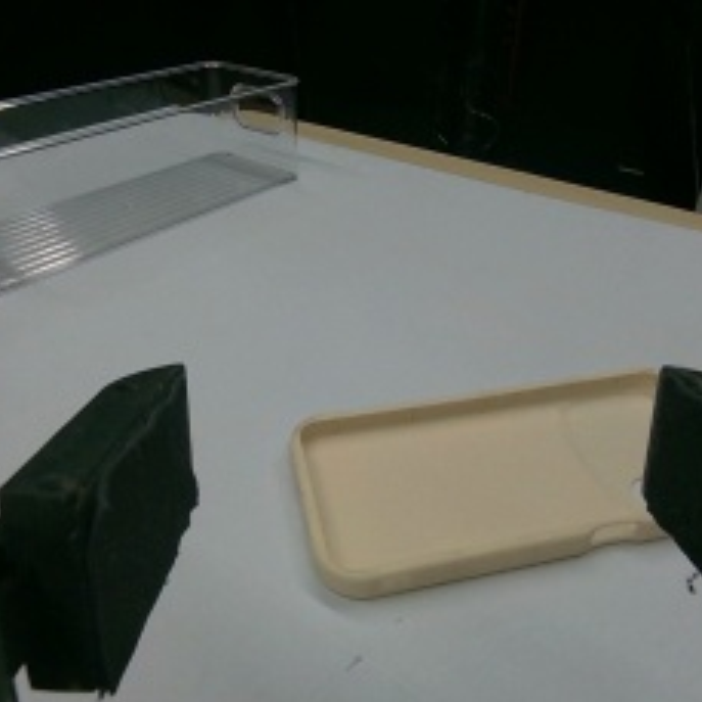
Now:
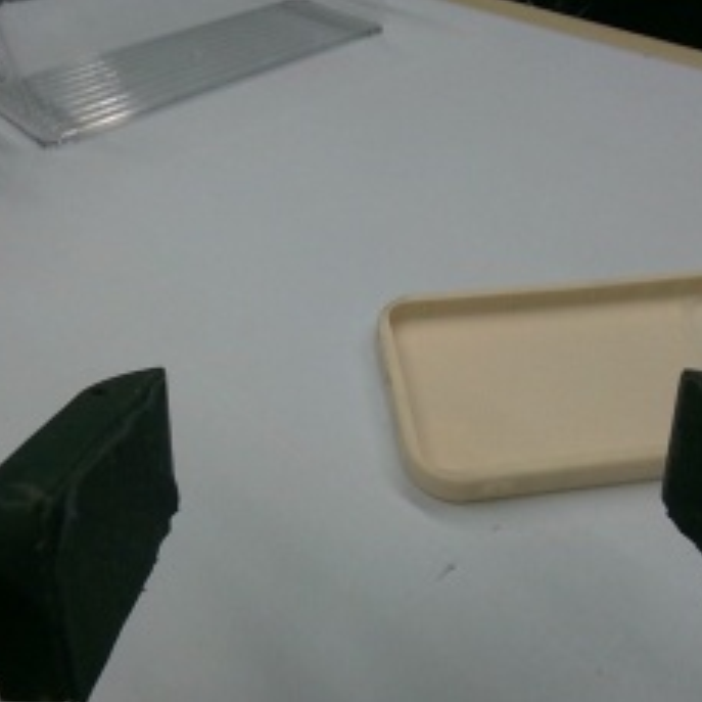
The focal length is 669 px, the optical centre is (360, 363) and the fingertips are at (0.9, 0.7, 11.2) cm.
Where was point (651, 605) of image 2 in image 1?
[542, 677]
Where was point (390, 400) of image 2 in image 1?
[302, 511]
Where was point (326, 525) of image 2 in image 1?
[243, 630]
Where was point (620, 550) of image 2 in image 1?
[513, 629]
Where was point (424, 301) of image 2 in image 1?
[332, 420]
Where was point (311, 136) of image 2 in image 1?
[233, 275]
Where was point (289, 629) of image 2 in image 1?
out of view
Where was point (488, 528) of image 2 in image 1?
[392, 620]
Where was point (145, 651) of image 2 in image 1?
out of view
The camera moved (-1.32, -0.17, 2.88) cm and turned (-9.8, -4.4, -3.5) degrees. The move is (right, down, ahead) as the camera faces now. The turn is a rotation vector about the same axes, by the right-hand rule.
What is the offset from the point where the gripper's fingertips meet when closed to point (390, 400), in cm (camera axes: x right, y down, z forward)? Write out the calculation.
Match in image 1: (302, 511)
Lens distortion: small
Without the rotation = (302, 511) rotated by (9.8, 4.4, 3.5) degrees = (349, 392)
Parallax in x = 349 - 390 = -41 px
Pixels from centre = 349 - 360 = -11 px
Depth = (focal length × move right - pixels from centre × move ahead) / parallax = (669 × (-1.32) - (-11) × 2.88) / (-41) = (-883.08 - (-31.68)) / (-41) = -851.4 / (-41) = 20.8 cm
Right of the camera = (x - centre x) × depth / focal length = (390 - 360) × 20.8 / 669 = 0.9 cm
Down from the camera = (y - centre y) × depth / focal length = (400 - 363) × 20.8 / 669 = 1.2 cm
Offset = (right, down, depth) - fingertips = (0.9, 1.2, 20.8) - (0.9, 0.7, 11.2) = (0.0, 0.5, 9.6) cm
Would the fingertips close on that exact spot? no
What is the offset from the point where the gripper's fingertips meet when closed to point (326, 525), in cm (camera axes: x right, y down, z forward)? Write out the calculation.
Match in image 1: (243, 630)
Lens distortion: small
Without the rotation = (243, 630) rotated by (9.8, 4.4, 3.5) degrees = (288, 497)
Parallax in x = 288 - 326 = -38 px
Pixels from centre = 288 - 360 = -72 px
Depth = (focal length × move right - pixels from centre × move ahead) / parallax = (669 × (-1.32) - (-72) × 2.88) / (-38) = (-883.08 - (-207.36)) / (-38) = -675.72 / (-38) = 17.8 cm
Right of the camera = (x - centre x) × depth / focal length = (326 - 360) × 17.8 / 669 = -0.9 cm
Down from the camera = (y - centre y) × depth / focal length = (525 - 363) × 17.8 / 669 = 4.3 cm
Offset = (right, down, depth) - fingertips = (-0.9, 4.3, 17.8) - (0.9, 0.7, 11.2) = (-1.8, 3.6, 6.6) cm
Would the fingertips close on that exact spot? no
